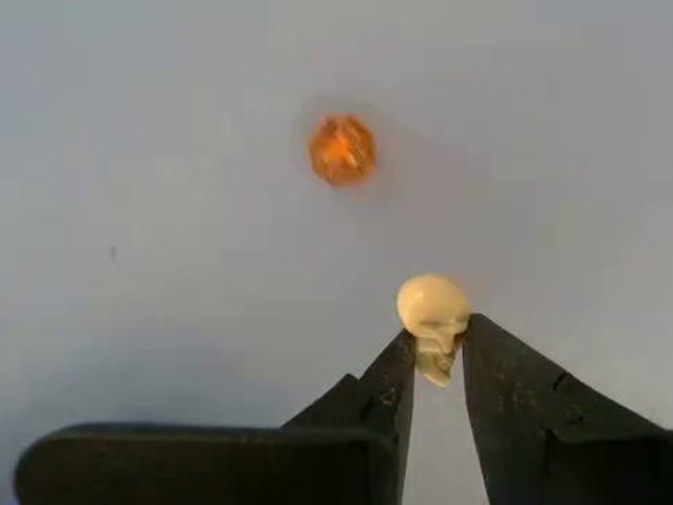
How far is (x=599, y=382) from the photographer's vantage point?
0.18m

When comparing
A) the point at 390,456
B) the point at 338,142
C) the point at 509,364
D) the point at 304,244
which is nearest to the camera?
the point at 390,456

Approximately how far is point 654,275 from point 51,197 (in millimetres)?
232

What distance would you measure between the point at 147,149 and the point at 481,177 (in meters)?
0.12

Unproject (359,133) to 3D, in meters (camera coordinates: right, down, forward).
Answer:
(0.008, -0.041, 0.156)

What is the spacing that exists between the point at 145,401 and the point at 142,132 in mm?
112

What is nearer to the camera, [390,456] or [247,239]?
[390,456]

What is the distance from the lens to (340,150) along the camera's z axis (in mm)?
153

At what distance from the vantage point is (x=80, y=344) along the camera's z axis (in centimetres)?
19.4

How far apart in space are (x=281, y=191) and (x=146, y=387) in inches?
4.08

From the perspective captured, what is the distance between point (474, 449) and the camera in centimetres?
19.9

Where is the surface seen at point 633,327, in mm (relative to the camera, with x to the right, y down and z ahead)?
(123, 31, 176)

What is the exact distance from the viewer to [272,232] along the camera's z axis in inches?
6.82

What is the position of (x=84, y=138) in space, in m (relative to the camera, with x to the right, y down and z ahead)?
(-0.087, -0.040, 0.167)

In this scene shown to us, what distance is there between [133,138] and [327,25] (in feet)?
0.25

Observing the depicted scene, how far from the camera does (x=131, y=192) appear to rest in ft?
0.57

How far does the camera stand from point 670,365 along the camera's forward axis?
0.18m

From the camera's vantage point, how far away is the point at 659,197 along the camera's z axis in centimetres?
15.9

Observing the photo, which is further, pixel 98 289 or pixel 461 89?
pixel 98 289

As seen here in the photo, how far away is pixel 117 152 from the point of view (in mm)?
168

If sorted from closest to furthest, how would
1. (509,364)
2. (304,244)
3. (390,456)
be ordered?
(390,456)
(509,364)
(304,244)

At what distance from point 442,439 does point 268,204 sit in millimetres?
127

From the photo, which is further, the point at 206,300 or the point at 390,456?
the point at 206,300
